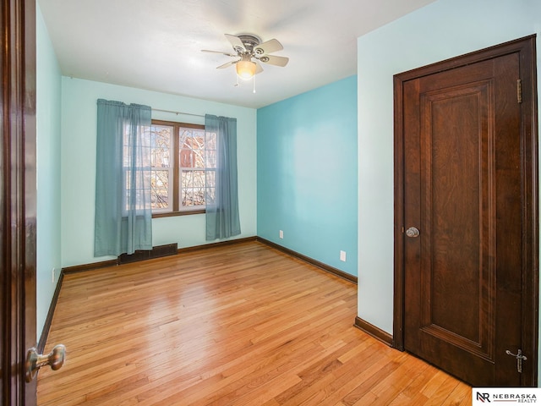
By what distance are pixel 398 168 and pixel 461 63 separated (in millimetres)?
762

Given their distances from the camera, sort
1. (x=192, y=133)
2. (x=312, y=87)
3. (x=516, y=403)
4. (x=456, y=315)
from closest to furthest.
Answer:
(x=516, y=403) → (x=456, y=315) → (x=312, y=87) → (x=192, y=133)

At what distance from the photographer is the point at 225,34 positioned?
218 centimetres

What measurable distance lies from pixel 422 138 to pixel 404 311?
4.36ft

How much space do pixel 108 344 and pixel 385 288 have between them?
7.60 ft

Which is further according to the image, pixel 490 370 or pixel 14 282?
pixel 490 370

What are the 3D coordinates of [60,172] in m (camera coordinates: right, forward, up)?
(-2.75, 3.52, 0.39)

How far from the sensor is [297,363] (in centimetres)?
198

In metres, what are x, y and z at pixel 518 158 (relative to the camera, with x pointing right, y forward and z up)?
(1.41, 1.53, 0.25)

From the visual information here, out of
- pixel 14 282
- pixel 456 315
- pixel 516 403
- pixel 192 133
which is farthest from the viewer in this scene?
pixel 192 133

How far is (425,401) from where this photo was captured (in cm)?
165

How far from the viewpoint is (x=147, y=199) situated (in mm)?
4102

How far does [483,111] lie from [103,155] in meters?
4.22

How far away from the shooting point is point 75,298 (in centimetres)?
299

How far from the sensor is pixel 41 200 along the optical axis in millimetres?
2242

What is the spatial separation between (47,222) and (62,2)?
1.83 meters

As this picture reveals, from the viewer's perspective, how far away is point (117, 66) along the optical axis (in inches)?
124

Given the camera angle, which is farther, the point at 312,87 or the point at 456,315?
the point at 312,87

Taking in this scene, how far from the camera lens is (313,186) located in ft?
13.3

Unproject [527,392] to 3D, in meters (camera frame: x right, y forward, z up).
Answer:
(1.45, 1.52, -1.07)

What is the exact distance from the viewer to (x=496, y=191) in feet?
5.33

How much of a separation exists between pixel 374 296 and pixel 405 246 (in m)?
0.54
